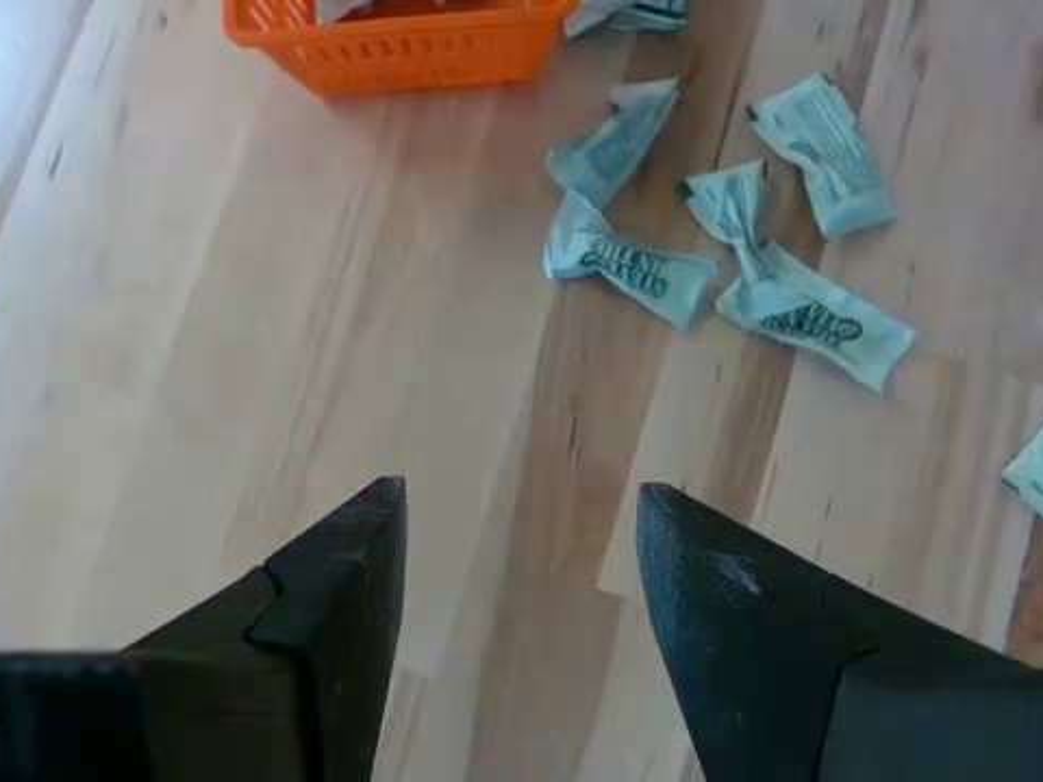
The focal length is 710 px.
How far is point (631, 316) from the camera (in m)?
0.254
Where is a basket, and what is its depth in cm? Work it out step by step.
Pixel: (411, 44)
Endpoints: (259, 47), (550, 47)
Apparent size = 550 - 259 = 291 px
True size ≈ 9.6 cm
Depth = focal length * true size / apparent size = 710 * 9.6 / 291 = 23.4 cm
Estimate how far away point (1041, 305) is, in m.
0.242
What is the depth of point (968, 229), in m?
0.248
